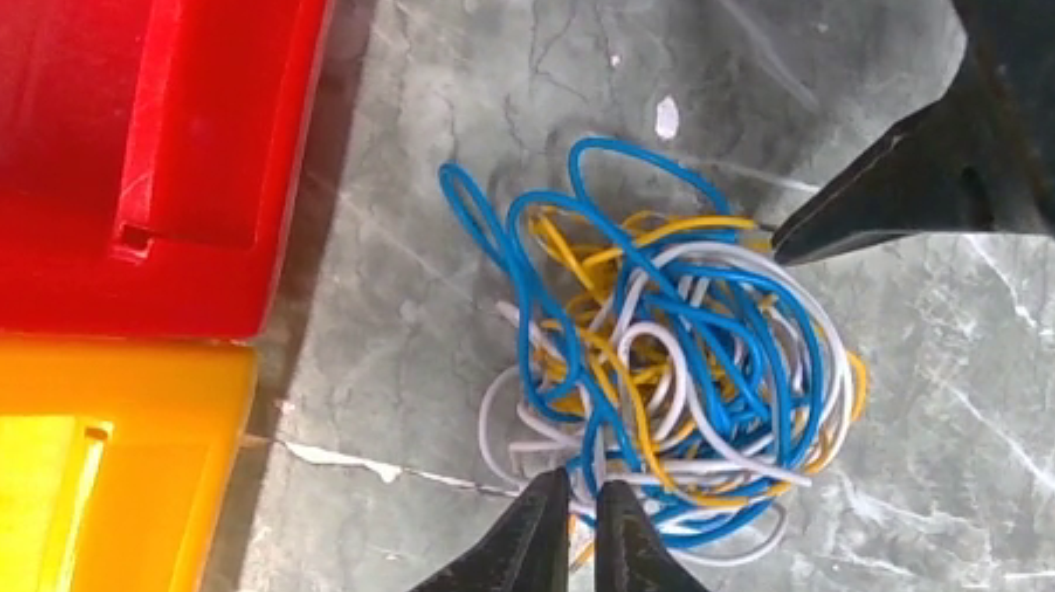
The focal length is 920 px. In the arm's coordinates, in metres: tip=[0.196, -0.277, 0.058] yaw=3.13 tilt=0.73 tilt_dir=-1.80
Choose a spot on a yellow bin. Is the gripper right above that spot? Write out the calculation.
Yellow bin: pixel (78, 513)
Where the gripper would land: (553, 442)
Error right in the image ≈ -0.076 m
Error up in the image ≈ 0.001 m
Image right, in the arm's axes = (cos(yaw), sin(yaw)) = (cos(3.13), sin(3.13)) = (-1.000, 0.012)
Image up, in the arm's axes = (-sin(yaw), cos(yaw)) = (-0.012, -1.000)
Move = error right × image right + error up × image up = -0.076 × (-1.000, 0.012) + 0.001 × (-0.012, -1.000) = (0.076, -0.002) m
Target = tip + move = (0.196, -0.277) + (0.076, -0.002) = (0.272, -0.279) m
Distance to move = √(0.076² + (-0.002)²) = 0.076 m
Lined up (within 0.02 m)? 0.076 ≥ 0.02, so no
